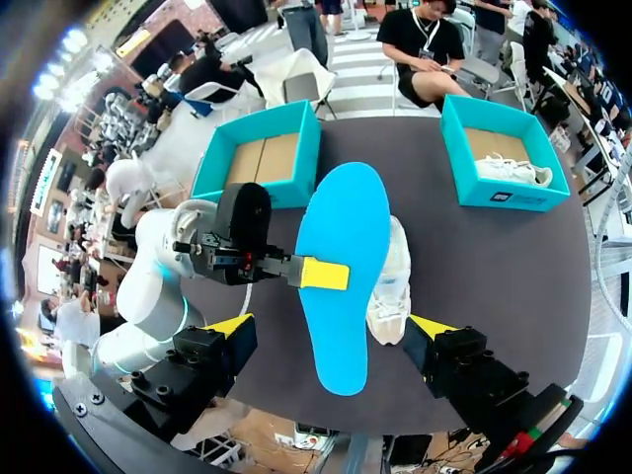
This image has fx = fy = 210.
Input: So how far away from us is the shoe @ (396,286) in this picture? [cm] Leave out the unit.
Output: 34.6
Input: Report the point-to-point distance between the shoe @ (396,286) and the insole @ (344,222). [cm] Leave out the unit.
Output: 20.9
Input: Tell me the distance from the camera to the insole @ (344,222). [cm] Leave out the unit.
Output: 19.2
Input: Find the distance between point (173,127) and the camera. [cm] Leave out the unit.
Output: 261.0
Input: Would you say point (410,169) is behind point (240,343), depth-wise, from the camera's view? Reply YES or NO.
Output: YES
